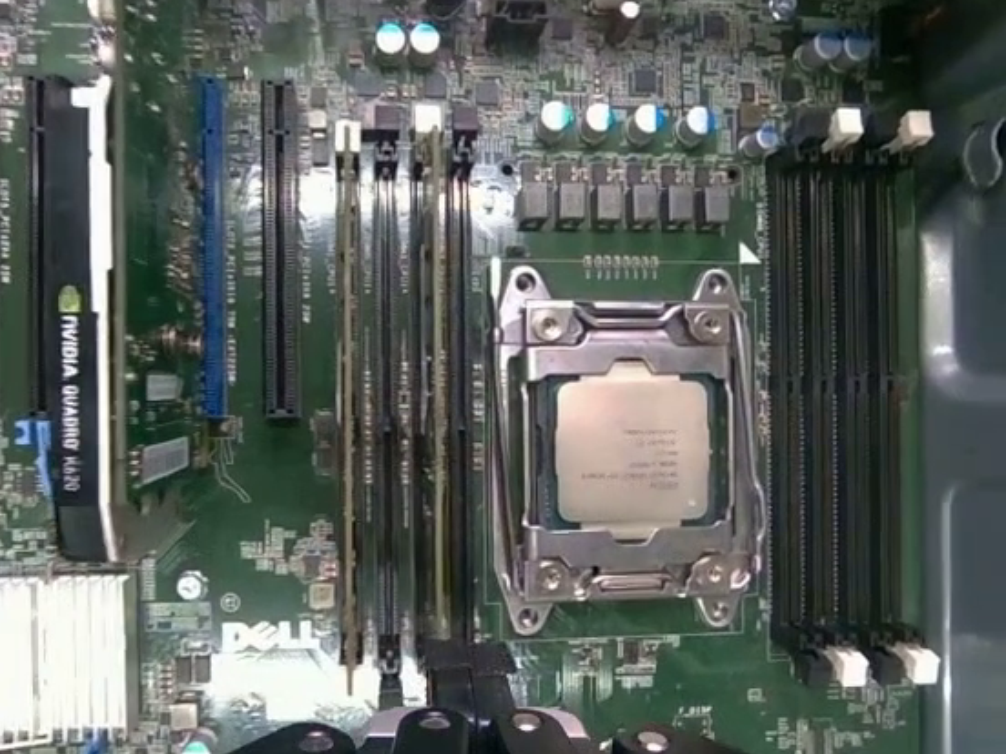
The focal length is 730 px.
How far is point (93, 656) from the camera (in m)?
0.186
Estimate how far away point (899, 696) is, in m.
0.212
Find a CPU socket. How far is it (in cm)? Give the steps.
Position in the image: (633, 450)
Endpoints: (620, 302), (631, 598)
Apparent span = sqrt((631 - 620)^2 + (598 - 302)^2) = 296 px
True span: about 8.3 cm
Depth = focal length * true span / apparent span = 730 * 8.3 / 296 = 20.5 cm
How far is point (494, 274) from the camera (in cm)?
20.0
